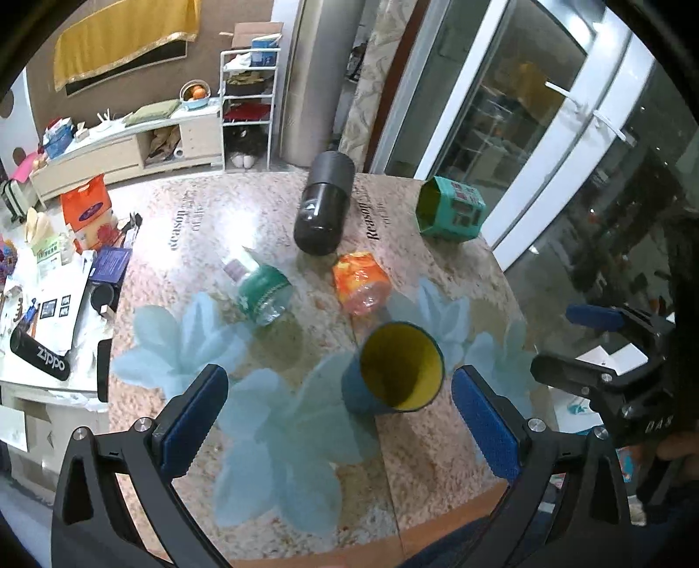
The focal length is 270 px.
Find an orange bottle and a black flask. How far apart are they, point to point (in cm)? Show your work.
Orange bottle: pixel (361, 284), depth ≈ 29.6 cm
Black flask: pixel (323, 212), depth ≈ 33.6 cm
Gap in the image plane ≈ 10.4 cm
Depth gap = 33.6 − 29.6 = 4.0 cm
Straight-line distance = √(gap in the image plane² + depth gap²) = √(10.4² + 4.0²) = 11.1 cm
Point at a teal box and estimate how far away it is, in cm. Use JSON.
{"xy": [450, 210], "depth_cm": 38.3}
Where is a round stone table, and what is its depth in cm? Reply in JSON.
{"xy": [437, 441], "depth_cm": 27.4}
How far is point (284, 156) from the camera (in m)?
1.620
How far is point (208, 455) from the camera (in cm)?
21.7
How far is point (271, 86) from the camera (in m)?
1.159
